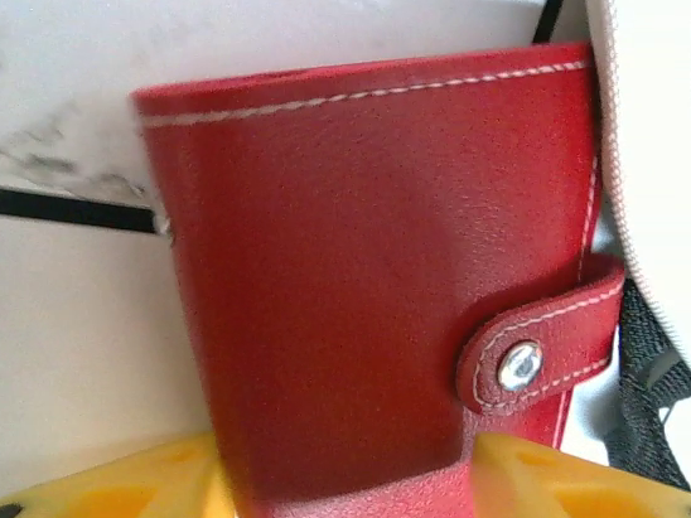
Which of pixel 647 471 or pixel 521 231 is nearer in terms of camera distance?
pixel 521 231

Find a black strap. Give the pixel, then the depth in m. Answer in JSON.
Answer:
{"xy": [642, 397], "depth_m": 0.130}

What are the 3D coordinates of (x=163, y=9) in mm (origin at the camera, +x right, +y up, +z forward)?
(-23, 32, 65)

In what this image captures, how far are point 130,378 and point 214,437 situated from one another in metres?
0.02

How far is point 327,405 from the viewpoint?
0.249ft

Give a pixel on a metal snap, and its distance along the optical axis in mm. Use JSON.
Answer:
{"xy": [518, 366], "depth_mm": 87}

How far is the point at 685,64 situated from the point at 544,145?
0.04 meters

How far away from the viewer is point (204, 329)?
69mm

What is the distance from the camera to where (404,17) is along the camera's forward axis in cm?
7.7

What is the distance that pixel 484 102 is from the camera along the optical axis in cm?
7.1

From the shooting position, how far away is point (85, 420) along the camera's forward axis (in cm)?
8.0

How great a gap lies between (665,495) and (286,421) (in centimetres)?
5.3

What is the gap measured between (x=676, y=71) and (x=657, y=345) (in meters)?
0.07

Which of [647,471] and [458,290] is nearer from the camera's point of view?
[458,290]

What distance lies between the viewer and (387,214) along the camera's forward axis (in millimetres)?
70

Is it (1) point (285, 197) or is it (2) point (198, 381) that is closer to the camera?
(1) point (285, 197)

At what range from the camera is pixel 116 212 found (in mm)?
71

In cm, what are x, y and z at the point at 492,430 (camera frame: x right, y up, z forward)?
(2.9, -3.4, 9.7)

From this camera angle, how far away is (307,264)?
0.220 feet
